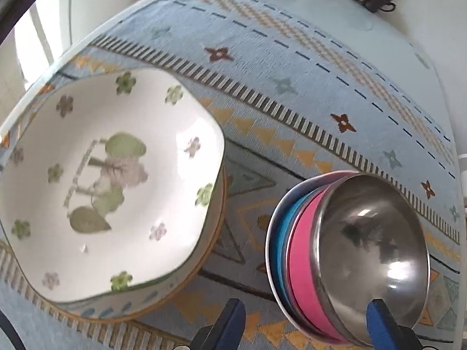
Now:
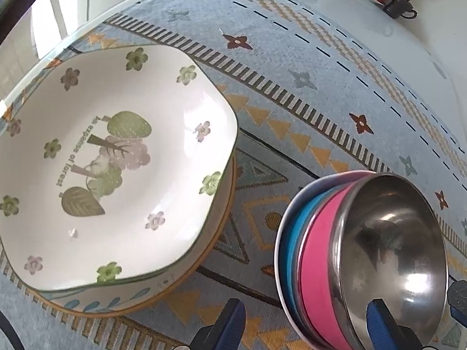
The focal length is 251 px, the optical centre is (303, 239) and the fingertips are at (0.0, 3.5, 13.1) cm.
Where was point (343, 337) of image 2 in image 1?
[328, 319]
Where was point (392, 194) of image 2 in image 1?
[369, 191]
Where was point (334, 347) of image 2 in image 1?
[329, 335]
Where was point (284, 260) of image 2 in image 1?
[274, 258]
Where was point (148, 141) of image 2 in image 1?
[144, 160]
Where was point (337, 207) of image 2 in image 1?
[316, 207]
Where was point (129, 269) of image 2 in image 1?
[139, 277]
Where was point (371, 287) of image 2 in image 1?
[358, 277]
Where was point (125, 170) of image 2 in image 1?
[126, 188]
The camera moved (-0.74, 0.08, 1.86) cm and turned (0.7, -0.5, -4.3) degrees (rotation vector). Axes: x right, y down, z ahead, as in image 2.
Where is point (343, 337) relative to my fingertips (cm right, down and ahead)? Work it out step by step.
Same point in image 1: (328, 319)
Lens distortion: too large to triangulate
Estimated depth ≈ 11.8 cm
Right of the camera ≈ 2.0 cm
Down from the camera ≈ 4.9 cm
Offset = (right, down, depth) − fingertips = (2.0, 4.9, 11.8) − (0.0, 3.5, 13.1) = (2.0, 1.4, -1.3) cm
Would closing now pinch that exact spot? maybe
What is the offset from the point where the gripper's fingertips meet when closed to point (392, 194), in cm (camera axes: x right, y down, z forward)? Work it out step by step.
Same point in image 1: (369, 191)
Lens distortion: too large to triangulate
Estimated depth ≈ 16.1 cm
Right of the camera ≈ 6.1 cm
Down from the camera ≈ -3.0 cm
Offset = (right, down, depth) − fingertips = (6.1, -3.0, 16.1) − (0.0, 3.5, 13.1) = (6.1, -6.5, 3.0) cm
Would closing now pinch that exact spot? no
